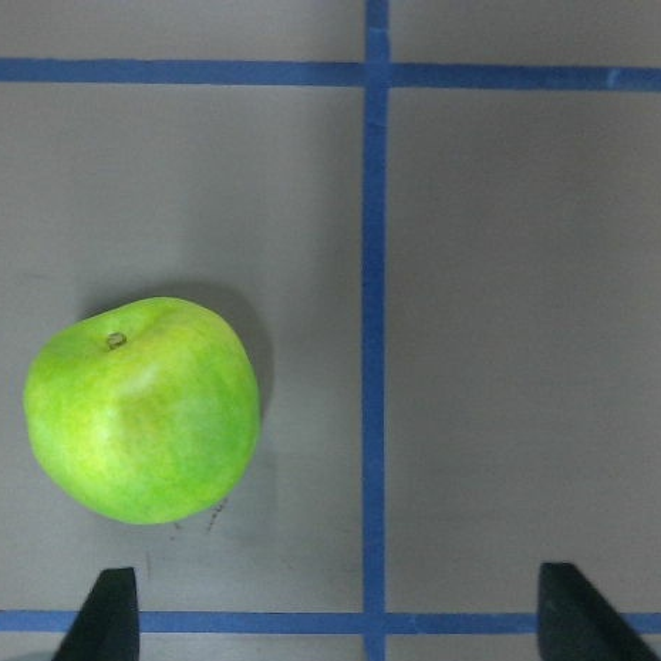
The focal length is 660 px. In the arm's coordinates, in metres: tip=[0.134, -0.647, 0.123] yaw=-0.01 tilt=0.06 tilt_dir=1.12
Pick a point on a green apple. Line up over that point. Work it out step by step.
Green apple: pixel (141, 397)
Spot straight below the gripper: (305, 458)
Gap right in the picture ~ -0.056 m
Gap up in the picture ~ 0.037 m
Picture right, in the arm's axes = (cos(yaw), sin(yaw)) = (cos(-0.01), sin(-0.01)) = (1.000, -0.010)
Picture up, in the arm's axes = (-sin(yaw), cos(yaw)) = (0.010, 1.000)
Move = gap right * picture right + gap up * picture up = -0.056 * (1.000, -0.010) + 0.037 * (0.010, 1.000) = (-0.056, 0.038) m
Goal = tip + move = (0.134, -0.647) + (-0.056, 0.038) = (0.078, -0.609) m
Length of the move = sqrt((-0.056)**2 + 0.038**2) = 0.068 m
Already lined up (within 0.02 m)? 0.068 >= 0.02, so no
